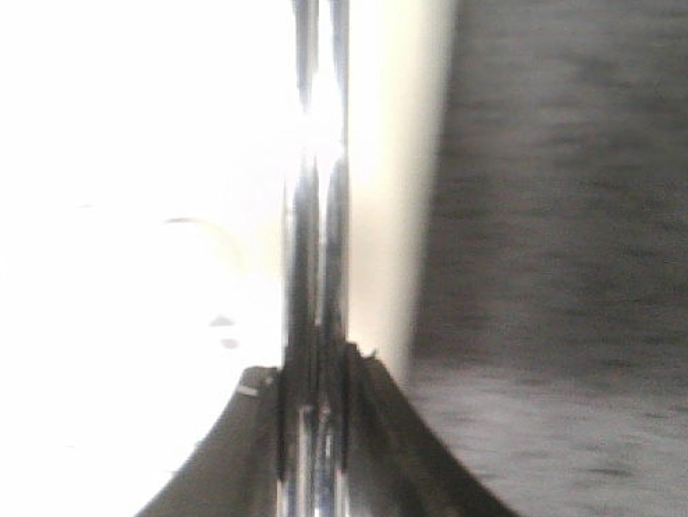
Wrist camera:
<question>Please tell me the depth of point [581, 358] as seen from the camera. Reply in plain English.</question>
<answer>The camera is 16 cm from point [581, 358].</answer>
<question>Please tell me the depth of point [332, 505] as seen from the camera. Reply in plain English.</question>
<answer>The camera is 13 cm from point [332, 505].</answer>
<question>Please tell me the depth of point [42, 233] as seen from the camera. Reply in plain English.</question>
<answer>The camera is 16 cm from point [42, 233].</answer>
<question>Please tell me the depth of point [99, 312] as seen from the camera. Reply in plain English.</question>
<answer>The camera is 17 cm from point [99, 312].</answer>
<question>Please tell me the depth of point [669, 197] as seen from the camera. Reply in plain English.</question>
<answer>The camera is 15 cm from point [669, 197].</answer>
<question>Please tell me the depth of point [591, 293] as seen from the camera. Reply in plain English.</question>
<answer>The camera is 16 cm from point [591, 293].</answer>
